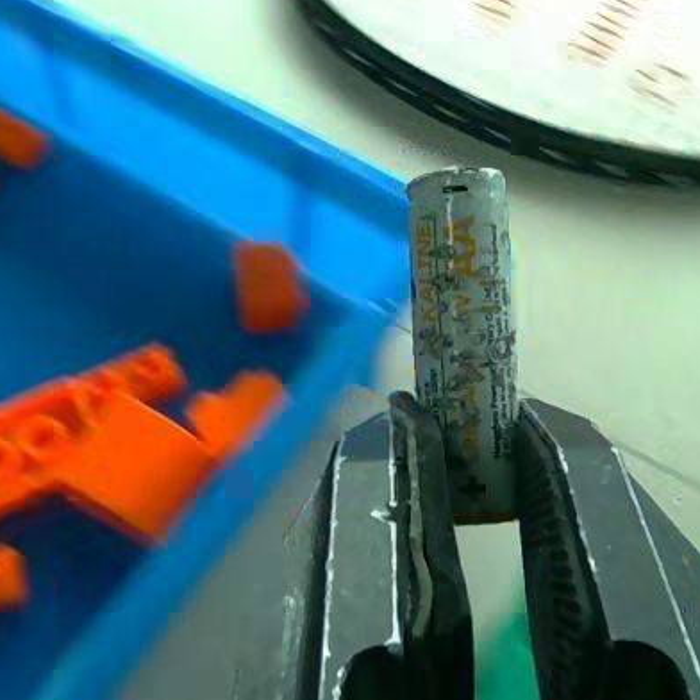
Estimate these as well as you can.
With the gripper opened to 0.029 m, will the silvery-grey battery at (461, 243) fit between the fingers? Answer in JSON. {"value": true}
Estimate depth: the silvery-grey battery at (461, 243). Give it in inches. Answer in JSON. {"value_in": 3.7}
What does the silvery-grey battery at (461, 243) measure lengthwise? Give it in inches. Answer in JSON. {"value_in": 1.9}
